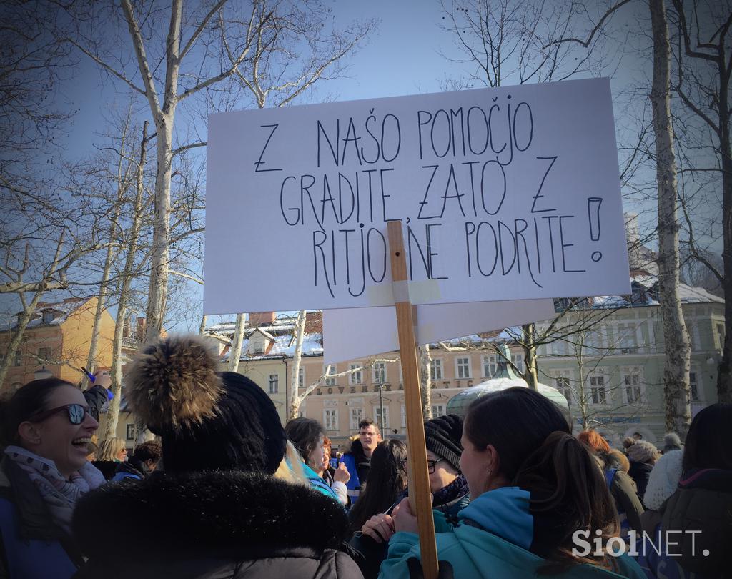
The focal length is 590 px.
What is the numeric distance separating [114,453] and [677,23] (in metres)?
8.69

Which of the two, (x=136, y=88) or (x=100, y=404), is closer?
(x=100, y=404)

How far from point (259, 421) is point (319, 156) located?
1195mm

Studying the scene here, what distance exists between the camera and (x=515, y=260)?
7.51 feet

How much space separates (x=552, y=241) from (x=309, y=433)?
8.73ft

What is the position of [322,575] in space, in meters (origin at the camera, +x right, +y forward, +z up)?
(-0.10, 1.34, -0.65)

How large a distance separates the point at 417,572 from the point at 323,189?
143 centimetres

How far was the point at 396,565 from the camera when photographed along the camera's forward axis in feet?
5.78

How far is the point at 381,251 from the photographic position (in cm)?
230

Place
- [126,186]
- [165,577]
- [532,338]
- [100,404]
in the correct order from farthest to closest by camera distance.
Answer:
1. [126,186]
2. [532,338]
3. [100,404]
4. [165,577]

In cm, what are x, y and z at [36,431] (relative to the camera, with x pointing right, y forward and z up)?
(-132, 235, -57)

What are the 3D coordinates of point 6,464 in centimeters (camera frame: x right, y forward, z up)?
(-132, 216, -64)

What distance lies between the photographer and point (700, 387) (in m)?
24.5

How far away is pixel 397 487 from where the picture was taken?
11.2 feet

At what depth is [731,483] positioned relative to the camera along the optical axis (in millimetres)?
2479

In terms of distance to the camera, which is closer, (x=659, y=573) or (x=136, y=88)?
(x=659, y=573)

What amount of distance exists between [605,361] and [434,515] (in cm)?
3896

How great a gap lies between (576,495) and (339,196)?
138 cm

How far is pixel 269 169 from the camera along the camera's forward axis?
244 cm

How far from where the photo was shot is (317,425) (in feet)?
14.8

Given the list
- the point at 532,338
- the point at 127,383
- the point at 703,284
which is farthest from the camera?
the point at 532,338

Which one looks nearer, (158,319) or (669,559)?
(669,559)

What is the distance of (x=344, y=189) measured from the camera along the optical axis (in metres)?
2.37
